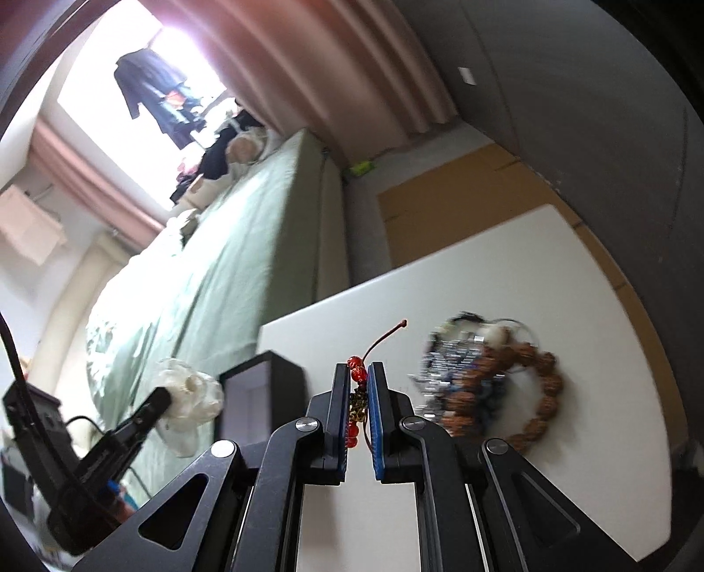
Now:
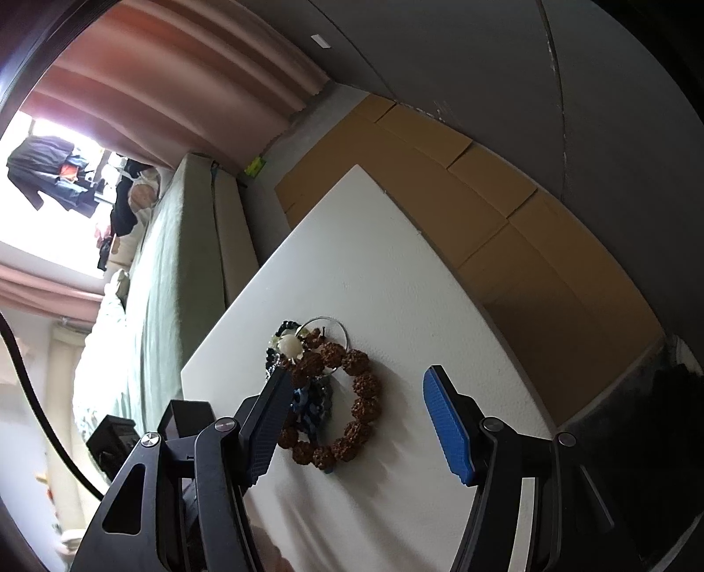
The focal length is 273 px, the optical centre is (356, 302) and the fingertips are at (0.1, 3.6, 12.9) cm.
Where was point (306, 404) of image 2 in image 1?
[488, 397]
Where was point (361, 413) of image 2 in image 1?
[547, 410]
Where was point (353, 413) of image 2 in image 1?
[539, 410]
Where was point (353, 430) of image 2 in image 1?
[538, 426]
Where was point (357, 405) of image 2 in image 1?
[548, 404]
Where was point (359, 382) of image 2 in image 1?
[550, 382]
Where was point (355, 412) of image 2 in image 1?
[543, 409]
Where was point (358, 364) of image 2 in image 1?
[549, 367]
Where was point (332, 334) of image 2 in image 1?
[519, 337]
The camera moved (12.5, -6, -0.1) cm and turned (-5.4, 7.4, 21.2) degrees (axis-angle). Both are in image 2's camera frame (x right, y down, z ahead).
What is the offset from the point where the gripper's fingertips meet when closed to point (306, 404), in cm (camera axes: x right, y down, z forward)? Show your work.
Match in image 1: (488, 397)
Lens distortion: too large to triangulate
Depth by eye ≈ 19.0 cm
Right of the camera ≈ -3.7 cm
Down from the camera ≈ 7.5 cm
Offset = (right, down, depth) - fingertips = (-3.7, 7.5, 19.0) - (0.1, 3.6, 12.9) = (-3.8, 3.9, 6.1) cm
If I closed now, would that point be between the fingertips? no
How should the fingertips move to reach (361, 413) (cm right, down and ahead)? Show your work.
Match in image 1: (547, 410)
Lens distortion: too large to triangulate
Depth by eye ≈ 16.4 cm
Right of the camera ≈ 0.3 cm
Down from the camera ≈ 7.1 cm
Offset = (right, down, depth) - fingertips = (0.3, 7.1, 16.4) - (0.1, 3.6, 12.9) = (0.2, 3.5, 3.5) cm
If I closed now, would that point be between the fingertips? no
